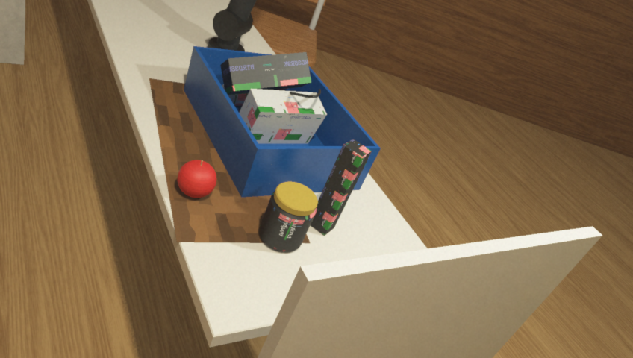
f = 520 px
How far from the camera would you say the jar near (288, 216) is? [cm] Digits only.
88.9
distance from camera to pixel (211, 98)? [cm] Digits only.
113.2
Could you estimate how far the box near (265, 72) is from the camera? [cm] Digits only.
116.4
